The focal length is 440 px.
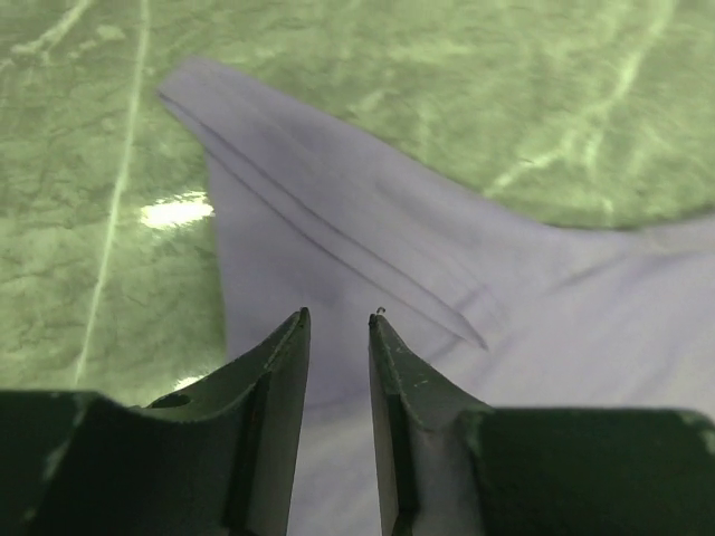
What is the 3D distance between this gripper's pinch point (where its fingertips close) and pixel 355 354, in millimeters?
68

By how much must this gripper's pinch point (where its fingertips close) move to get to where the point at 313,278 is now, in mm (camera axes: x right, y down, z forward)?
(-14, -14, 53)

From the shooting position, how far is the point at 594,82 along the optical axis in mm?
222

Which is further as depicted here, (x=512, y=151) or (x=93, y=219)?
(x=512, y=151)

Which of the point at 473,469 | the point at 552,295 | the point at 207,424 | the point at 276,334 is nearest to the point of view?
the point at 473,469

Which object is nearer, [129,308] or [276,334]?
[276,334]

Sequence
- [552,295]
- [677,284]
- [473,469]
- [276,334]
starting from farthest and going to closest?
[677,284]
[552,295]
[276,334]
[473,469]

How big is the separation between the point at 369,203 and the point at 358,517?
163 millimetres

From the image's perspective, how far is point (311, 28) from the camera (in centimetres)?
18.4

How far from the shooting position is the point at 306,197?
0.20 m

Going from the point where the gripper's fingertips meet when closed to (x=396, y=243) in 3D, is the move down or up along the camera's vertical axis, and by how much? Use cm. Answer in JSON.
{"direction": "up", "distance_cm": 3.0}

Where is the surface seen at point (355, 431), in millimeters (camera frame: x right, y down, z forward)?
(0, 81, 220)

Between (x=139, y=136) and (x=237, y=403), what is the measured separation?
14.4 centimetres

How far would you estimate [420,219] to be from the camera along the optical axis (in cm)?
21.0

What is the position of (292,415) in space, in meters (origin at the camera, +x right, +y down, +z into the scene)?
(-0.016, 0.037, 0.112)

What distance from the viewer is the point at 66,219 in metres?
0.17

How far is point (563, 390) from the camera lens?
0.25 m

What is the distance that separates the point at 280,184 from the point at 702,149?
23.8 cm

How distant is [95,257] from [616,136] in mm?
259

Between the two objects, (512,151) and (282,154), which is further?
(512,151)

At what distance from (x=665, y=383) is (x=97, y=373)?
1.030 feet

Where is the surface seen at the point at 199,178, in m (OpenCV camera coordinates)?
(-0.066, -0.039, 0.183)

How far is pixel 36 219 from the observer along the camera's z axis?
0.17 metres

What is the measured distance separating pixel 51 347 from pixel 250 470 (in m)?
0.15

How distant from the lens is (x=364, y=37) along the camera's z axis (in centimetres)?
19.0

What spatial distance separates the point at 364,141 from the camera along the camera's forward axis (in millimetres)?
198

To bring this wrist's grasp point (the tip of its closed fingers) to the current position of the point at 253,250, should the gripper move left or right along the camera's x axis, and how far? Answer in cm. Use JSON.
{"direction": "left", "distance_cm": 3.9}
